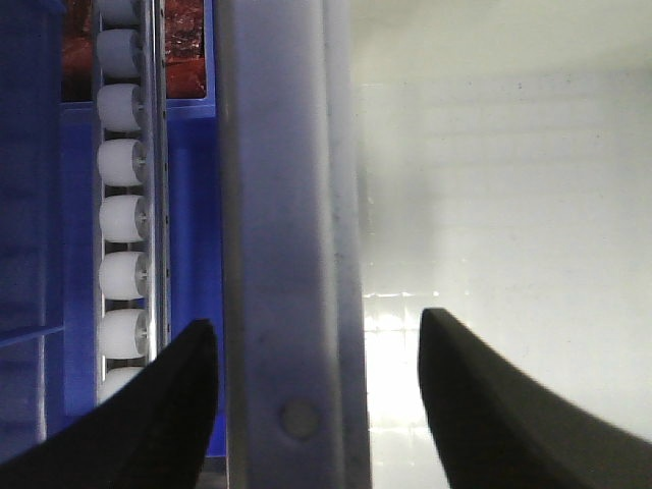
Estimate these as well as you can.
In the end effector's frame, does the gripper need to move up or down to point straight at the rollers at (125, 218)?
down

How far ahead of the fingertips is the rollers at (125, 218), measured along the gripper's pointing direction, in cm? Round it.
19

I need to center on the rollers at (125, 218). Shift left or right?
left

